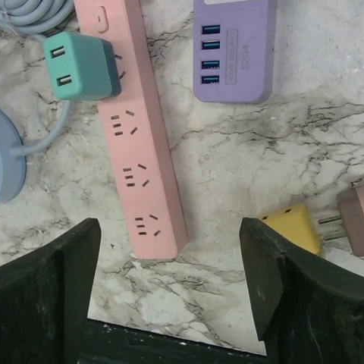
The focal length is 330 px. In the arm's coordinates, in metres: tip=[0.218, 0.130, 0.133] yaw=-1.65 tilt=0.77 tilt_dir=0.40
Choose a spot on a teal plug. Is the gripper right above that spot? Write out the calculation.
Teal plug: at (80, 64)
Going straight down, the gripper lands at: (239, 177)
Error right in the picture ≈ -0.087 m
Error up in the picture ≈ 0.080 m
Picture right, in the arm's axes = (cos(yaw), sin(yaw)) = (cos(-1.65), sin(-1.65)) = (-0.079, -0.997)
Picture up, in the arm's axes = (-sin(yaw), cos(yaw)) = (0.997, -0.079)
Move = error right * picture right + error up * picture up = -0.087 * (-0.079, -0.997) + 0.080 * (0.997, -0.079) = (0.087, 0.080) m
Goal = tip + move = (0.218, 0.130) + (0.087, 0.080) = (0.305, 0.210) m
Length of the move = sqrt(0.087^2 + 0.080^2) = 0.118 m
Lined up (within 0.02 m)? 0.118 >= 0.02, so no
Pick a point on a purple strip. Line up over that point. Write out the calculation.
Purple strip: at (234, 45)
Going straight down, the gripper lands at: (239, 177)
Error right in the picture ≈ 0.003 m
Error up in the picture ≈ 0.092 m
Picture right, in the arm's axes = (cos(yaw), sin(yaw)) = (cos(-1.65), sin(-1.65)) = (-0.079, -0.997)
Picture up, in the arm's axes = (-sin(yaw), cos(yaw)) = (0.997, -0.079)
Move = error right * picture right + error up * picture up = 0.003 * (-0.079, -0.997) + 0.092 * (0.997, -0.079) = (0.091, -0.010) m
Goal = tip + move = (0.218, 0.130) + (0.091, -0.010) = (0.309, 0.120) m
Length of the move = sqrt(0.091^2 + (-0.010)^2) = 0.092 m
Lined up before the move (within 0.02 m)? 0.092 >= 0.02, so no
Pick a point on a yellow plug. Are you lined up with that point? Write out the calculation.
Yellow plug: at (294, 227)
Going straight down, the gripper lands at: (239, 177)
Error right in the picture ≈ 0.046 m
Error up in the picture ≈ -0.028 m
Picture right, in the arm's axes = (cos(yaw), sin(yaw)) = (cos(-1.65), sin(-1.65)) = (-0.079, -0.997)
Picture up, in the arm's axes = (-sin(yaw), cos(yaw)) = (0.997, -0.079)
Move = error right * picture right + error up * picture up = 0.046 * (-0.079, -0.997) + (-0.028) * (0.997, -0.079) = (-0.032, -0.044) m
Goal = tip + move = (0.218, 0.130) + (-0.032, -0.044) = (0.186, 0.086) m
Length of the move = sqrt((-0.032)^2 + (-0.044)^2) = 0.054 m
Lined up (within 0.02 m)? 0.054 >= 0.02, so no
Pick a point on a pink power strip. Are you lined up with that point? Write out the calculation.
Pink power strip: at (135, 136)
Going straight down, the gripper lands at: (239, 177)
Error right in the picture ≈ -0.075 m
Error up in the picture ≈ 0.032 m
Picture right, in the arm's axes = (cos(yaw), sin(yaw)) = (cos(-1.65), sin(-1.65)) = (-0.079, -0.997)
Picture up, in the arm's axes = (-sin(yaw), cos(yaw)) = (0.997, -0.079)
Move = error right * picture right + error up * picture up = -0.075 * (-0.079, -0.997) + 0.032 * (0.997, -0.079) = (0.038, 0.072) m
Goal = tip + move = (0.218, 0.130) + (0.038, 0.072) = (0.256, 0.202) m
Length of the move = sqrt(0.038^2 + 0.072^2) = 0.081 m
Lined up (within 0.02 m)? 0.081 >= 0.02, so no
